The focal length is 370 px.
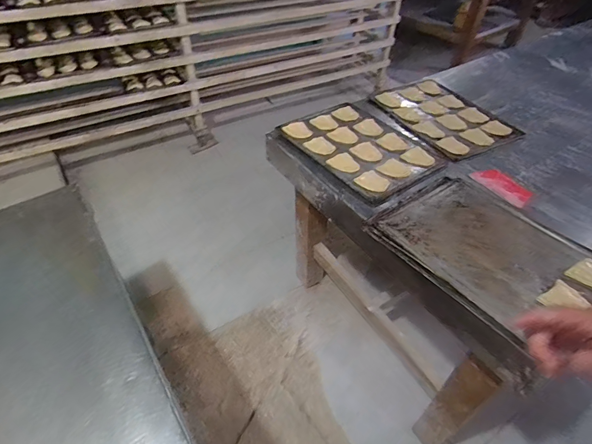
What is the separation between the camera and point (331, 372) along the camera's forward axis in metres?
1.631

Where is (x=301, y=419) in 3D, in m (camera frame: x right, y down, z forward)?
(0.019, 0.741, 1.388)

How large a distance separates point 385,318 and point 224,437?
2.496 ft

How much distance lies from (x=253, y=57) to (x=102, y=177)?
1.317m

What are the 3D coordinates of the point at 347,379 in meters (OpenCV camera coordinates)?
(0.224, 0.689, 1.621)

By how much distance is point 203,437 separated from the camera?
1381 mm

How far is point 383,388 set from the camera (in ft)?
5.233

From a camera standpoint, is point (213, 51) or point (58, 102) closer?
point (58, 102)

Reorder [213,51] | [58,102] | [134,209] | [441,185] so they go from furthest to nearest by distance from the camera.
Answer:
[134,209] → [213,51] → [58,102] → [441,185]

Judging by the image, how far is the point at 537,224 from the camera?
92.5 centimetres

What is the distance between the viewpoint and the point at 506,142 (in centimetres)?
124.2

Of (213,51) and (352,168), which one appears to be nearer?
(352,168)

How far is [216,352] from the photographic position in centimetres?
159.9

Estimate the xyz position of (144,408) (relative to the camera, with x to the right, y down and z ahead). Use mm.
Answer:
(-242, 297, 588)

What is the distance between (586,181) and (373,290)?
0.916m

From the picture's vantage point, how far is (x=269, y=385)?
145.6cm

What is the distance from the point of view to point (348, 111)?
1328mm

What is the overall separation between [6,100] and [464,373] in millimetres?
2378

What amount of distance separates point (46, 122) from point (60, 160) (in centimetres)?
26.6

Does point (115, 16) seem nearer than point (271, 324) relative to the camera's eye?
No

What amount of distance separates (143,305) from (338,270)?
880 millimetres

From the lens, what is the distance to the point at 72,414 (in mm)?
598

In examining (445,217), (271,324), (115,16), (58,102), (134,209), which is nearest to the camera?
(445,217)
